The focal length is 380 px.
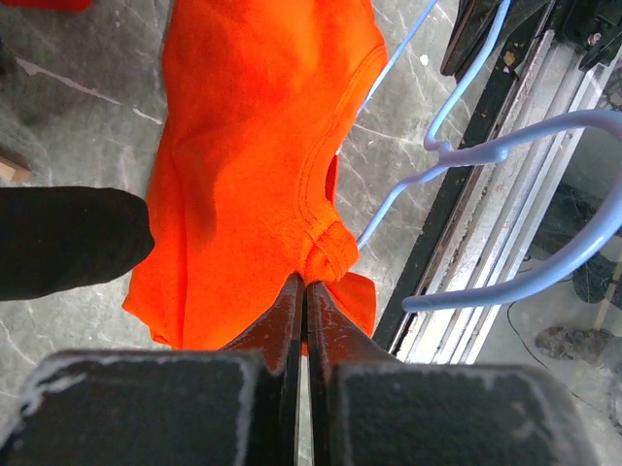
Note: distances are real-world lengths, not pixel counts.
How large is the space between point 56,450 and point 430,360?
44.7 centimetres

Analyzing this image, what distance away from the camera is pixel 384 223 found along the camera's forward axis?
40.7 centimetres

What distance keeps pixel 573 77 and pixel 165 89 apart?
0.43m

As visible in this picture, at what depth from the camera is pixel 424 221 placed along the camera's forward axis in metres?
0.41

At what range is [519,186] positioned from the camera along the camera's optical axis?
419 millimetres

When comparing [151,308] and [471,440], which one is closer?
[471,440]

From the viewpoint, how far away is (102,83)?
364mm

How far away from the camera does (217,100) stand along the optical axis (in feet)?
1.13

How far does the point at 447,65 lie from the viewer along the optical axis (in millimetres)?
189

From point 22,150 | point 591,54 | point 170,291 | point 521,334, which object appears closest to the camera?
point 170,291

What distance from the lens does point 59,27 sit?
1.166 feet

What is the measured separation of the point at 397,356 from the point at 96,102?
1.333ft

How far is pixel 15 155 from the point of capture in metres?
0.36

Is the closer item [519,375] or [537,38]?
[519,375]

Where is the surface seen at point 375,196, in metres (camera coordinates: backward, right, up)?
(-0.403, 0.069, 0.041)

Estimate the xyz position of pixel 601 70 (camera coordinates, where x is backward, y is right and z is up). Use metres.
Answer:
(-0.417, 0.322, 0.183)

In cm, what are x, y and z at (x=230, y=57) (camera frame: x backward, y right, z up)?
(-33.8, -7.1, 15.9)

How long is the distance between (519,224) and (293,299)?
1.286 feet

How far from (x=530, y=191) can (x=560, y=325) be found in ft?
2.54

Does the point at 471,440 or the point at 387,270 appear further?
the point at 387,270

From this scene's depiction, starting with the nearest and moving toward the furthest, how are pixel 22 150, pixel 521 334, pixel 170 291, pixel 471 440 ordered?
pixel 471 440, pixel 170 291, pixel 22 150, pixel 521 334

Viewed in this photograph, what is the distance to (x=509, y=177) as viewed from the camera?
1.370ft

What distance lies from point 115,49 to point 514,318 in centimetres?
102.4
